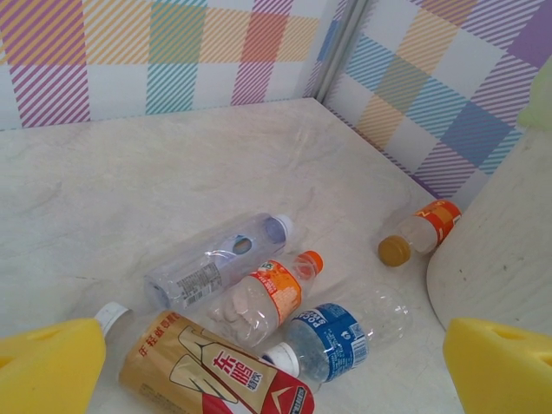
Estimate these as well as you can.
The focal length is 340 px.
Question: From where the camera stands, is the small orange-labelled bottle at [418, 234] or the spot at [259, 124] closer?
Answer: The small orange-labelled bottle at [418, 234].

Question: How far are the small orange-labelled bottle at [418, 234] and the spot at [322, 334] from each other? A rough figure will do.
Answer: 26 cm.

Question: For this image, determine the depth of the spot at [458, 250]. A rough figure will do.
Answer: 41 cm.

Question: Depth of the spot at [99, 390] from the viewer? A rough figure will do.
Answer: 27 cm.

